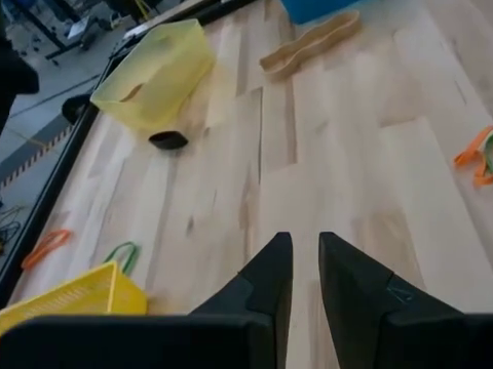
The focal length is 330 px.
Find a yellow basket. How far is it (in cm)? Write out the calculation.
Pixel: (141, 95)
Edge pixels: (120, 120), (202, 30)
Span in the image = √((202 - 120)² + (120 - 30)²) = 122 px
Physical span ≈ 19.2 cm
Depth = focal length · physical span / span in the image = 330 · 19.2 / 122 = 51.9 cm
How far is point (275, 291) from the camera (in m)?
0.07
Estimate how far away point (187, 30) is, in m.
0.54
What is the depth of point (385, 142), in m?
0.32
